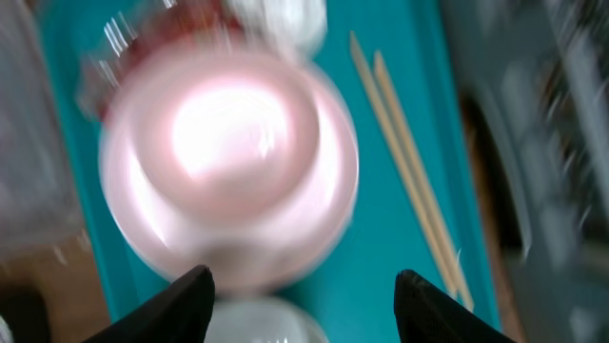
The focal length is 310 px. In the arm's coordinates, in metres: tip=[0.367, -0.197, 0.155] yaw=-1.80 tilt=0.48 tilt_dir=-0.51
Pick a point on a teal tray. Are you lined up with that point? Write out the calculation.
Teal tray: pixel (343, 293)
Going straight down, the gripper lands at: (276, 217)
Offset right in the picture ≈ 0.060 m
Offset up in the picture ≈ -0.067 m
Picture right, in the arm's axes = (cos(yaw), sin(yaw)) = (cos(-1.80), sin(-1.80)) = (-0.227, -0.974)
Picture up, in the arm's axes = (-sin(yaw), cos(yaw)) = (0.974, -0.227)
Move = offset right × picture right + offset up × picture up = 0.060 × (-0.227, -0.974) + (-0.067) × (0.974, -0.227) = (-0.079, -0.043) m
Target = tip + move = (0.367, -0.197) + (-0.079, -0.043) = (0.288, -0.240) m
Distance to move = √((-0.079)² + (-0.043)²) = 0.090 m
Lined up (within 0.02 m)? 0.090 ≥ 0.02, so no
